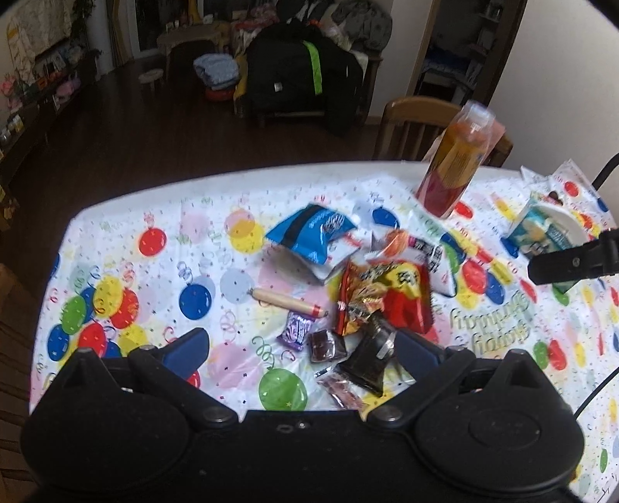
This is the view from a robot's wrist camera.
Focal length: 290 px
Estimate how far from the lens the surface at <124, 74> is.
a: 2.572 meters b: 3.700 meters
a
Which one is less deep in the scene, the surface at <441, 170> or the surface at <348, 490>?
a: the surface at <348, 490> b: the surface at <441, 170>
a
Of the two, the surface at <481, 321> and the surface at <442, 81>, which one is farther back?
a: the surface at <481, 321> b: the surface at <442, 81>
b
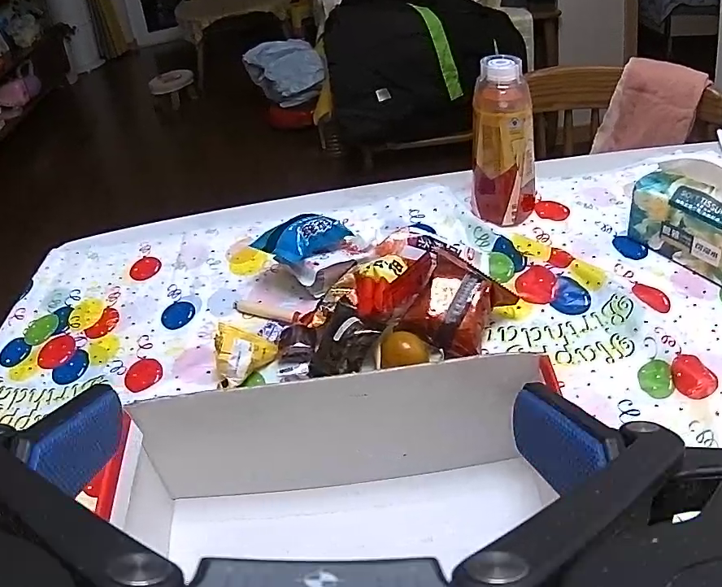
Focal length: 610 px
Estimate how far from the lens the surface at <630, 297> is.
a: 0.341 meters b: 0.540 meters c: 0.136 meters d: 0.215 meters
b
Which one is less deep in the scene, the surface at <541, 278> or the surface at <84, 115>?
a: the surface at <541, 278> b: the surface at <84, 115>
a
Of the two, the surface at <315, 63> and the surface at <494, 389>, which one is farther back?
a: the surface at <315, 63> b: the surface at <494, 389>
a
